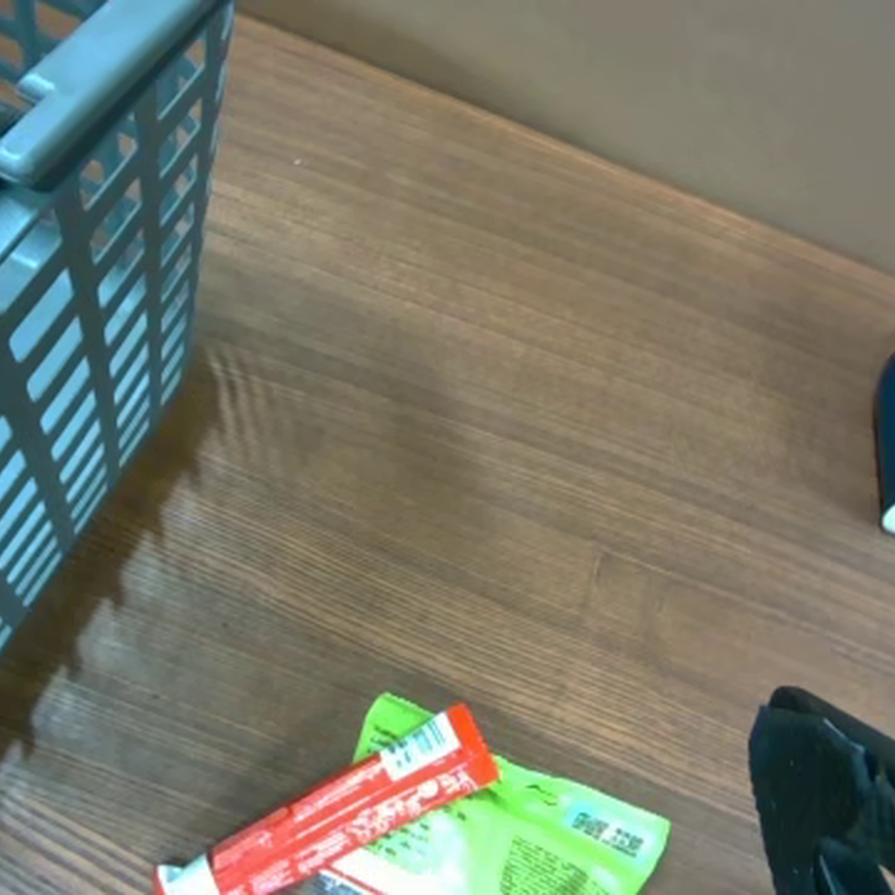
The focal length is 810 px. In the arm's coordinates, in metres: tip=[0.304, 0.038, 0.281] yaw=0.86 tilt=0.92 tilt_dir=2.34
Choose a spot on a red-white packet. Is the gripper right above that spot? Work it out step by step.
Red-white packet: pixel (433, 766)
Going straight down, the gripper lands at: (268, 815)
Error right in the image ≈ 0.068 m
Error up in the image ≈ 0.019 m
Image right, in the arm's axes = (cos(yaw), sin(yaw)) = (cos(0.86), sin(0.86)) = (0.652, 0.758)
Image up, in the arm's axes = (-sin(yaw), cos(yaw)) = (-0.758, 0.652)
Move = error right × image right + error up × image up = 0.068 × (0.652, 0.758) + 0.019 × (-0.758, 0.652) = (0.030, 0.064) m
New position = tip + move = (0.304, 0.038) + (0.030, 0.064) = (0.334, 0.102) m
Length of the move = √(0.030² + 0.064²) = 0.071 m
Lined up (within 0.02 m)? 0.071 ≥ 0.02, so no
